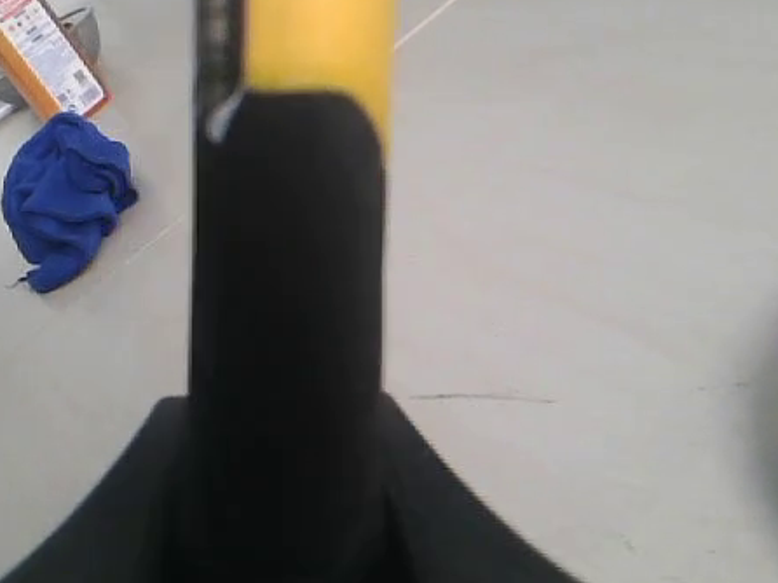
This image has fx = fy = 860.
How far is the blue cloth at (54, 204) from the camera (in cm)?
79.9
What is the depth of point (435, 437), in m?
0.380
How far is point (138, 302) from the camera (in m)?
0.632
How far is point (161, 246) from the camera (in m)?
0.690
